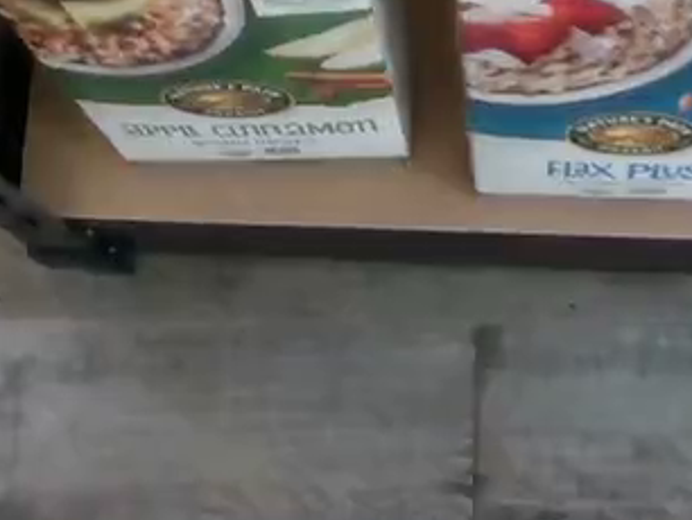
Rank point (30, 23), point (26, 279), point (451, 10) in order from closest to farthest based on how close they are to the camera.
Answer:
point (30, 23) → point (451, 10) → point (26, 279)

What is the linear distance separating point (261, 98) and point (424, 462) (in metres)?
0.212

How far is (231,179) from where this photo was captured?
0.606m

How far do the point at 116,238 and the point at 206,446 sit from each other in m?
0.109

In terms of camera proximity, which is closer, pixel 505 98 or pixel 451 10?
pixel 505 98

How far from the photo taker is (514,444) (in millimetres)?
642

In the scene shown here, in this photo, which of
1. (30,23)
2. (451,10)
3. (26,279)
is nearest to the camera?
(30,23)

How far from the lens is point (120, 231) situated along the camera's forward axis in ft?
2.086

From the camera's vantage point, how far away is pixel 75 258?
669 millimetres

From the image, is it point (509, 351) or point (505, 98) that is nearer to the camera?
point (505, 98)

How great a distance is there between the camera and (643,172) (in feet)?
1.760

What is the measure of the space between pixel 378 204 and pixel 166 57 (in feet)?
0.458

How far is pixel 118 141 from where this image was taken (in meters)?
0.578

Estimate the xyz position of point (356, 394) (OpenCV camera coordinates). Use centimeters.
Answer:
(0.5, 6.5, 65.9)

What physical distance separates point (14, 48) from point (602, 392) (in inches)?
12.07

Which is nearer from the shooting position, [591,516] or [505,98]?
[505,98]

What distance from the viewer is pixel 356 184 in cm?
59.9

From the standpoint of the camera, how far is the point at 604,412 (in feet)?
2.098

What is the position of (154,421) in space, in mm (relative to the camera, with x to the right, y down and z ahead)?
(-93, 79, 671)

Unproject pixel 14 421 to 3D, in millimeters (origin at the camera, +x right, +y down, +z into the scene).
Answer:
(-162, 80, 681)

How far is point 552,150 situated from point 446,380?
168 mm

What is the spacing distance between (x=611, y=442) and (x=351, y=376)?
0.425ft

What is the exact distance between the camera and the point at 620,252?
61.2cm
